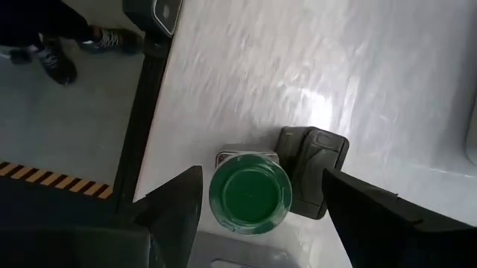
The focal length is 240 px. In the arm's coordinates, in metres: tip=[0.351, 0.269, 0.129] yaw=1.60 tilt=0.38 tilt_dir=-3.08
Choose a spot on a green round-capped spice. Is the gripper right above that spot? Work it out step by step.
Green round-capped spice: at (249, 194)
Going straight down, the gripper lands at: (263, 175)
Offset right in the picture ≈ -0.007 m
Offset up in the picture ≈ -0.009 m
Picture right, in the arm's axes = (cos(yaw), sin(yaw)) = (cos(1.60), sin(1.60)) = (-0.029, 1.000)
Picture up, in the arm's axes = (-sin(yaw), cos(yaw)) = (-1.000, -0.029)
Move = offset right × picture right + offset up × picture up = -0.007 × (-0.029, 1.000) + (-0.009) × (-1.000, -0.029) = (0.009, -0.007) m
New position = tip + move = (0.351, 0.269) + (0.009, -0.007) = (0.360, 0.262) m
Distance to move = √(0.009² + (-0.007)²) = 0.011 m
Lined up (within 0.02 m)? 0.011 < 0.02, so yes
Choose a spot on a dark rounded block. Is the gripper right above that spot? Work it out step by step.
Dark rounded block: at (314, 171)
Going straight down, the gripper lands at: (263, 175)
Offset right in the picture ≈ 0.036 m
Offset up in the picture ≈ -0.003 m
Picture right, in the arm's axes = (cos(yaw), sin(yaw)) = (cos(1.60), sin(1.60)) = (-0.029, 1.000)
Picture up, in the arm's axes = (-sin(yaw), cos(yaw)) = (-1.000, -0.029)
Move = offset right × picture right + offset up × picture up = 0.036 × (-0.029, 1.000) + (-0.003) × (-1.000, -0.029) = (0.002, 0.036) m
New position = tip + move = (0.351, 0.269) + (0.002, 0.036) = (0.353, 0.305) m
Distance to move = √(0.002² + 0.036²) = 0.036 m
Lined up (within 0.02 m)? 0.036 ≥ 0.02, so no
